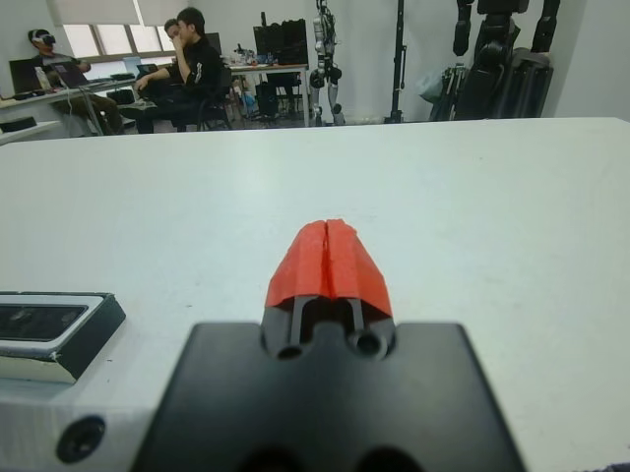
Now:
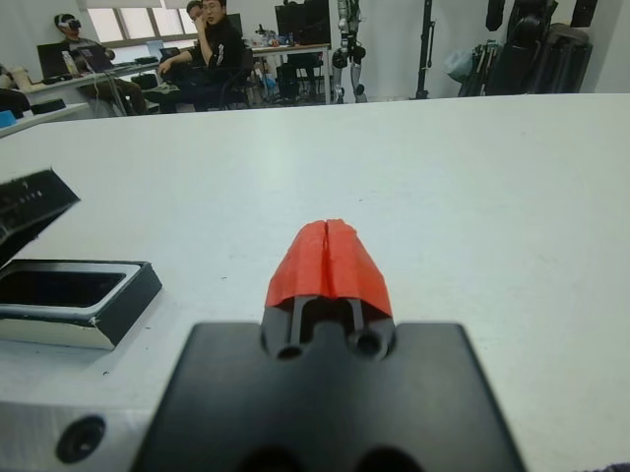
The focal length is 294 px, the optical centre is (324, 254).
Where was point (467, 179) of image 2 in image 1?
[429, 202]
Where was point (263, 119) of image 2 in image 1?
[238, 140]
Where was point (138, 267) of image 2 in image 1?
[101, 299]
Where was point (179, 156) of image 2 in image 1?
[151, 178]
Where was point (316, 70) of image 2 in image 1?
[295, 88]
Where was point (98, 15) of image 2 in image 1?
[74, 31]
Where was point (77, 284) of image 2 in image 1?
[38, 317]
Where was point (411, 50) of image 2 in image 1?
[385, 72]
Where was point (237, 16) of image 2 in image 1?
[216, 35]
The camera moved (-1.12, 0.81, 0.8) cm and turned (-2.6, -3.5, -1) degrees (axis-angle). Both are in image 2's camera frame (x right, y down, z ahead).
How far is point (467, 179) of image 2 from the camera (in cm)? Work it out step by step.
Match in image 1: (429, 202)
Lens distortion: small
Corrected for the turn = (429, 202) rotated by (2.6, 3.5, 1) degrees = (452, 189)
Shift in x = 452 − 467 = -15 px
Pixels from centre = 452 − 324 = 128 px
Depth = (focal length × move right − pixels from centre × move ahead) / shift = (294 × (-1.12) − 128 × 0.8) / (-15) = (-329.28 − 102.4) / (-15) = -431.68 / (-15) = 28.8 cm
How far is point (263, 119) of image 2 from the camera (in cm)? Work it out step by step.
Match in image 1: (238, 140)
Lens distortion: small
Corrected for the turn = (238, 140) rotated by (2.6, 3.5, 1) degrees = (258, 125)
Shift in y = 125 − 119 = 6 px, too small to triangulate
Depth by eye ≈ 56.0 cm
